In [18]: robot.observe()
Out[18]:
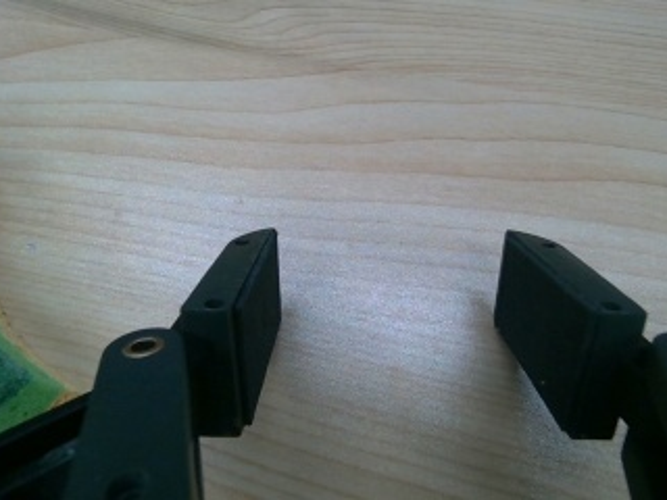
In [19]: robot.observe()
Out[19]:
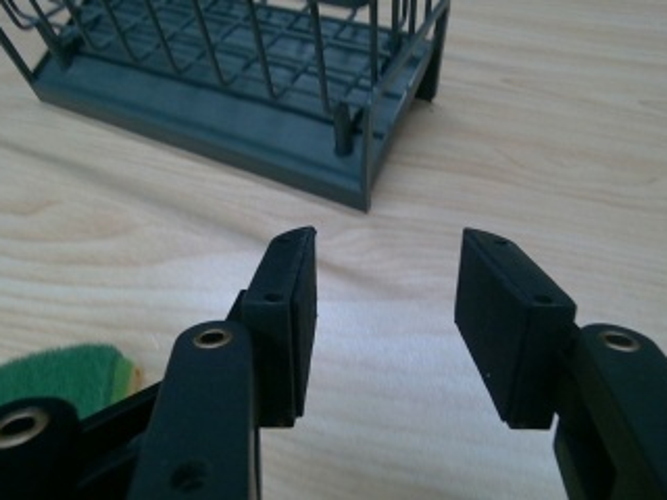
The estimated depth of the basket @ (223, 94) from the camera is 0.24 meters.
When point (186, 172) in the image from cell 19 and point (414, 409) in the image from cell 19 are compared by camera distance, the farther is point (186, 172) in the image from cell 19.
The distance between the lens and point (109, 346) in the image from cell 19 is 0.16 meters.
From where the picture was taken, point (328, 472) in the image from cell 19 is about 0.15 meters away.
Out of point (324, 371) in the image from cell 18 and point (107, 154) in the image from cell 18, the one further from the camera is point (107, 154) in the image from cell 18.
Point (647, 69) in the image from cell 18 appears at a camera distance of 0.15 meters.
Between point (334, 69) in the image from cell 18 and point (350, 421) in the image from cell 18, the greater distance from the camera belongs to point (334, 69) in the image from cell 18.
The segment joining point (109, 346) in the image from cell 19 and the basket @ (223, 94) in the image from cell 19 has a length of 0.14 meters.
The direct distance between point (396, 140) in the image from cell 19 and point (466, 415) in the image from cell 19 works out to 0.15 meters.
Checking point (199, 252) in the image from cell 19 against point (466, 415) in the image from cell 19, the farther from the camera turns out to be point (199, 252) in the image from cell 19.
